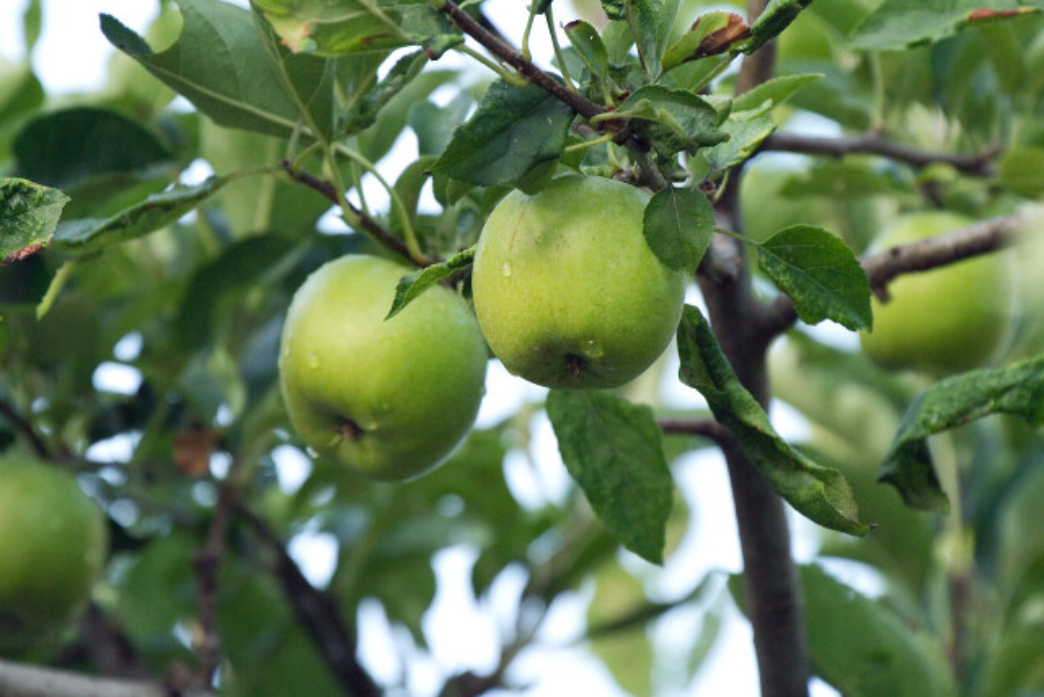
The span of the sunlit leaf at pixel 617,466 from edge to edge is 1.3 in.
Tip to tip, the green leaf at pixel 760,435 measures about 3.1 in.
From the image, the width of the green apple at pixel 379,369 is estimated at 2.9 in.
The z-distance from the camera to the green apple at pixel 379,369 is 24.8 in.
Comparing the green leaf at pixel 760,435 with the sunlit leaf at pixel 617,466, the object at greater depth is the sunlit leaf.
